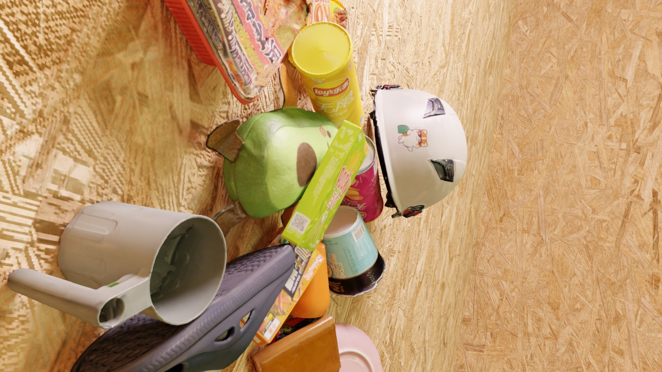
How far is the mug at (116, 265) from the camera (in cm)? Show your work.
Edges: (13, 270), (211, 302)
Physical size across the line of sight ≈ 15.3 cm
Apparent size = √((211 − 13)² + (302 − 270)²) = 201 px
Focal length ≈ 470 px
Distance from the camera = focal length × physical size ÷ apparent size = 470 × 15.3 ÷ 201 = 35.8 cm
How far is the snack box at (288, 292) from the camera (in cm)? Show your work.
Edges: (316, 248), (257, 343)
Physical size across the line of sight ≈ 14.4 cm
Apparent size = √((316 − 257)² + (343 − 248)²) = 112 px
Distance from the camera = focal length × physical size ÷ apparent size = 470 × 14.4 ÷ 112 = 60.4 cm
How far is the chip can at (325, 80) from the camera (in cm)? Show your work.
Edges: (321, 21), (337, 127)
Physical size across the line of sight ≈ 14.3 cm
Apparent size = √((337 − 321)² + (127 − 21)²) = 107 px
Distance from the camera = focal length × physical size ÷ apparent size = 470 × 14.3 ÷ 107 = 62.8 cm
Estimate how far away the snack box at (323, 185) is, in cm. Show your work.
Edges: (360, 127), (295, 245)
Physical size across the line of sight ≈ 16.5 cm
Apparent size = √((360 − 295)² + (245 − 127)²) = 135 px
Distance from the camera = focal length × physical size ÷ apparent size = 470 × 16.5 ÷ 135 = 57.4 cm
